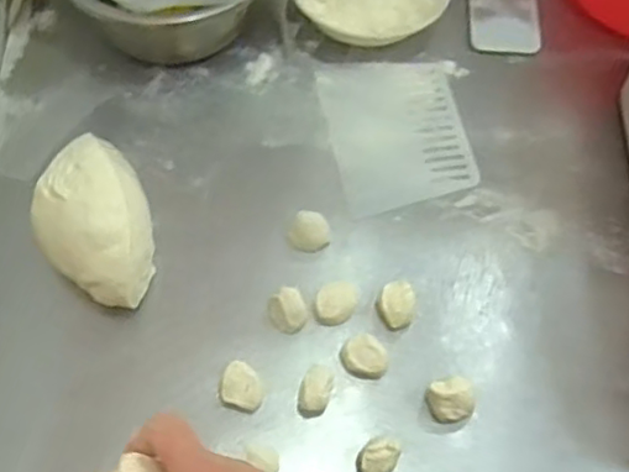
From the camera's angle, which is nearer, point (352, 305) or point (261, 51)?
point (352, 305)

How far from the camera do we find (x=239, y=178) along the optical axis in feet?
2.139

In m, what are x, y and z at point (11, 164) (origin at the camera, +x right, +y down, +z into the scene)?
(-0.274, -0.064, 0.654)

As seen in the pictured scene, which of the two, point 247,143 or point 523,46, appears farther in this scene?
point 523,46

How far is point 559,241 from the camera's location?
64.5cm

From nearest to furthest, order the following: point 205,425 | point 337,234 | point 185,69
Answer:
1. point 205,425
2. point 337,234
3. point 185,69

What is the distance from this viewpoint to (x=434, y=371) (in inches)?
22.70

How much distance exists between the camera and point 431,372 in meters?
0.576

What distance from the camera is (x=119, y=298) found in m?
0.554

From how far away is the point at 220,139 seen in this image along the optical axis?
2.216 feet

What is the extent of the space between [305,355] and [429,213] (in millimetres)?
167

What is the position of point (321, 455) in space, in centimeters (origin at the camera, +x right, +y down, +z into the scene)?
(0.4, 16.2, 54.2)

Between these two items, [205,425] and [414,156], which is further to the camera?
[414,156]

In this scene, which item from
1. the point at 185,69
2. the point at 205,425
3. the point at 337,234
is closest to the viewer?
the point at 205,425

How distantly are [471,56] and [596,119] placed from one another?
0.407ft

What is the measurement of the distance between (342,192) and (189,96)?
17.3cm

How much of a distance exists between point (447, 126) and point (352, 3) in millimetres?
147

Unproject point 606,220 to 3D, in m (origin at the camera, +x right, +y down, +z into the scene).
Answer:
(0.237, -0.009, 0.666)

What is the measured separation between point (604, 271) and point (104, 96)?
460 millimetres

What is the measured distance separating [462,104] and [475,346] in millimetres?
234

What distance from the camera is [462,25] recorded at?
2.499ft

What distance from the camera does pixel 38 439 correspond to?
1.731 feet

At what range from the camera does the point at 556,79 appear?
2.418 ft
